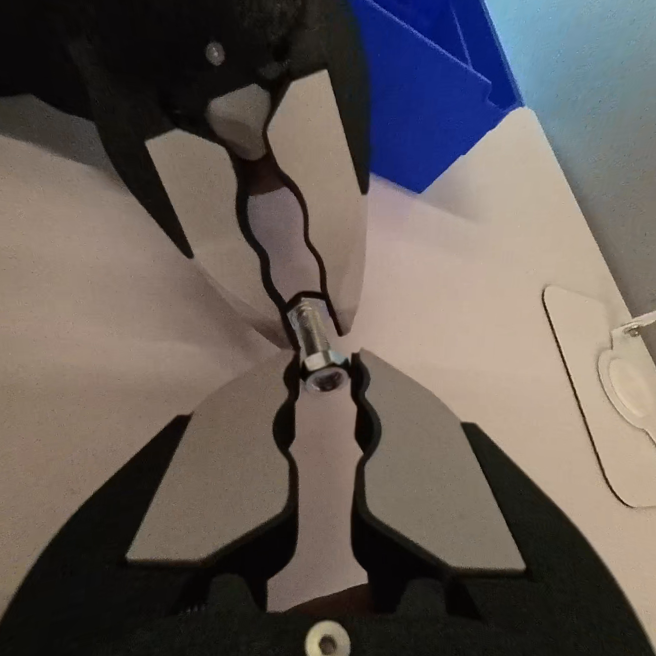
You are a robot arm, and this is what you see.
Input: Along the viewing direction, how far away is the spot at (397, 445)? (in centimeters) Format: JSON
Output: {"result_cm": 8.1}
Input: What's the range from the camera to the foot plate at (628, 386)? (in centimeters) Format: JSON
Output: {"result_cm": 37.6}
Input: is the spot at (526, 510) more distant from the lens than the shaft at (310, 335)
Format: JSON
Output: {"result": false}
Input: Which is closer: the spot at (43, 315), the blue bin at (412, 71)? Format: JSON
Output: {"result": "spot at (43, 315)"}
Input: What distance separates the spot at (579, 302) from the camera? (in centimeters) Format: JSON
Output: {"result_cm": 42.6}
Input: Depth to the spot at (381, 441), please. (in centimeters) Format: JSON
Output: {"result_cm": 8.3}
Input: what is distance of the spot at (283, 200) to the camera
(in centimeters) Format: JSON
Output: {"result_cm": 28.7}
